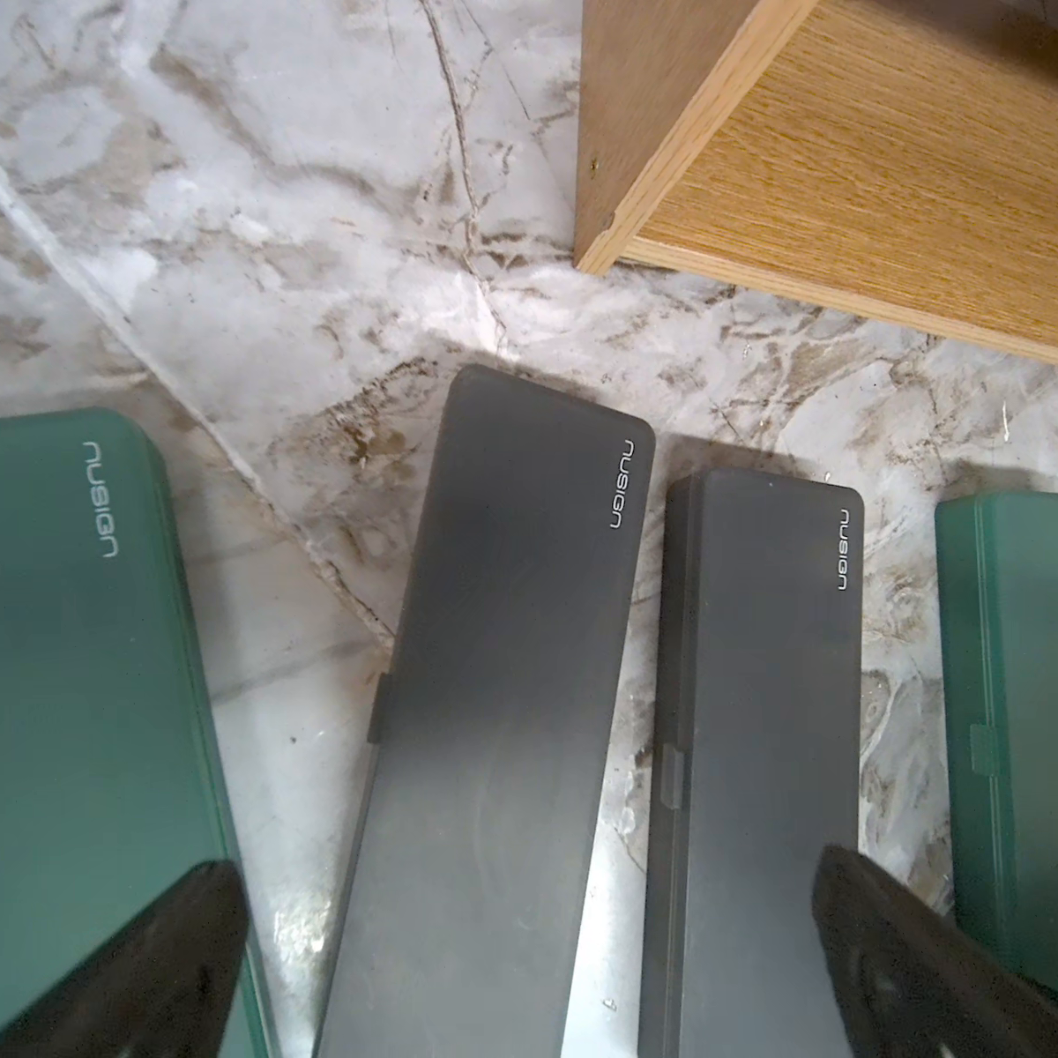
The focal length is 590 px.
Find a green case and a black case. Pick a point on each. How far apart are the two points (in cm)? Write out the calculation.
Green case: pixel (1043, 850), depth ≈ 23.0 cm
Black case: pixel (761, 611), depth ≈ 20.0 cm
Difference across the image ≈ 15.1 cm
Depth difference = 23.0 - 20.0 = 3.0 cm
Straight-line distance = √(difference across the image² + depth difference²) = √(15.1² + 3.0²) = 15.4 cm
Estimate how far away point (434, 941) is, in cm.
16.1
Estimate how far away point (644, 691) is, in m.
0.214
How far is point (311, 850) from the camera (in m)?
0.177
